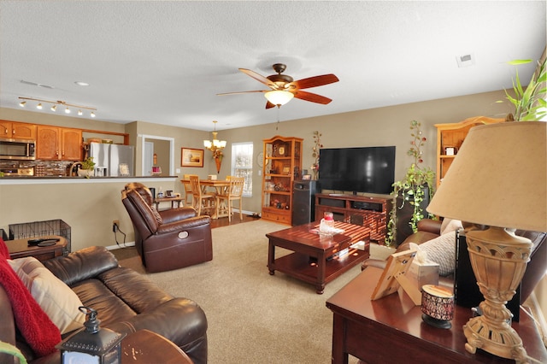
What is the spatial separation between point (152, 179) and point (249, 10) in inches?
131

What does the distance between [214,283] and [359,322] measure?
209cm

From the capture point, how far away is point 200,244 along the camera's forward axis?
3.20 m

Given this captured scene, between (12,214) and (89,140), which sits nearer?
(12,214)

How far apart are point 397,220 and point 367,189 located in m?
0.83

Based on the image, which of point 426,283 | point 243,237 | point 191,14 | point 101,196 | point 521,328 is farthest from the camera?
point 243,237

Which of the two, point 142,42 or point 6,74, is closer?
point 142,42

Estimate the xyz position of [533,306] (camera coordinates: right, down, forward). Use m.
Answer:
(2.44, 1.17, 2.36)

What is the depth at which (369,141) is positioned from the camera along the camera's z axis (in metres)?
4.87

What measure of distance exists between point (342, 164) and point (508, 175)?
175 inches

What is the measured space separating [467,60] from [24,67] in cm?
518

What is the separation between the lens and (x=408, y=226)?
12.9 ft

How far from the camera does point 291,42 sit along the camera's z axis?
239 centimetres

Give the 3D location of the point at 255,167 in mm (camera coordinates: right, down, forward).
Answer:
(-491, -419, 7066)

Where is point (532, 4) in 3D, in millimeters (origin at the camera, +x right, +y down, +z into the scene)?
(1874, -1285, 1827)

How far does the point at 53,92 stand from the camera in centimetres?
412

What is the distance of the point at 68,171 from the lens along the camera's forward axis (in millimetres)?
6293

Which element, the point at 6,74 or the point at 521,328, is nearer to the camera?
the point at 521,328

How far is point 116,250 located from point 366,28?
4.23 m

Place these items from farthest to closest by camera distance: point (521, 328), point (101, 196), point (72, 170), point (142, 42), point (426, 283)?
1. point (72, 170)
2. point (101, 196)
3. point (142, 42)
4. point (426, 283)
5. point (521, 328)

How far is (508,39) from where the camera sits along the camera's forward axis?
7.53 feet

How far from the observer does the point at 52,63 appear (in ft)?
9.79

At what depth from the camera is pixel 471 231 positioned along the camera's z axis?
2.71ft
